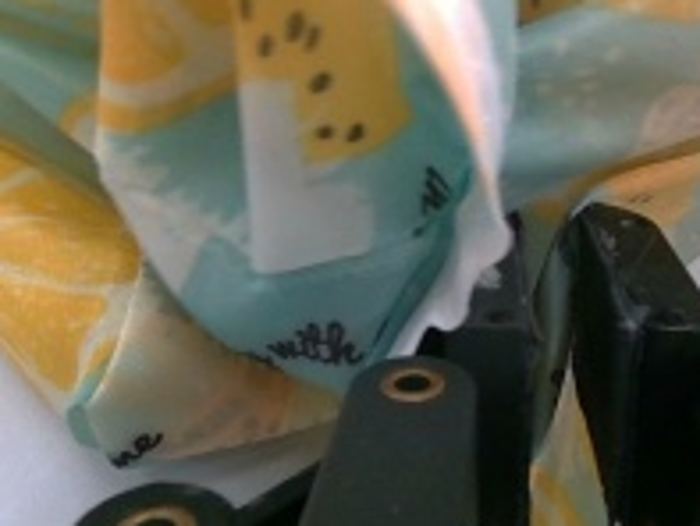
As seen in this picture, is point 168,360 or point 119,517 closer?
point 119,517

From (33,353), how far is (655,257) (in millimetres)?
67

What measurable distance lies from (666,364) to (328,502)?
3.5 centimetres

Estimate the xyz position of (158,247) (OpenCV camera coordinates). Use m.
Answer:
(-0.019, -0.002, 0.084)

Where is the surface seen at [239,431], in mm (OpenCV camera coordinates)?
(-12, 19, 88)

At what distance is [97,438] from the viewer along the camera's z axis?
8.3cm

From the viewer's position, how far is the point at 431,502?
55mm

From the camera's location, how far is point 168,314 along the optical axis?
0.09m

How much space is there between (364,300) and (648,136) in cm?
4.6

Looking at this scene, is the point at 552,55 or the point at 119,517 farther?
the point at 552,55

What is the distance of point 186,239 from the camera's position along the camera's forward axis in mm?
84

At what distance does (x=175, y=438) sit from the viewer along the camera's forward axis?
0.293ft

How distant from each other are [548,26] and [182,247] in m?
0.05

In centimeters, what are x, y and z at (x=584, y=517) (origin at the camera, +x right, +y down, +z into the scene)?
(3.2, 3.4, 10.1)

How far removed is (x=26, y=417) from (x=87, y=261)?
0.082 feet

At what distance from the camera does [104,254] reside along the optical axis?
8.8cm

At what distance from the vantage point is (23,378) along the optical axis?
0.10 metres

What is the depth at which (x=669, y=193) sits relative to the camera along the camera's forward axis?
9.8cm

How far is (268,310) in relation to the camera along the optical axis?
3.43 inches
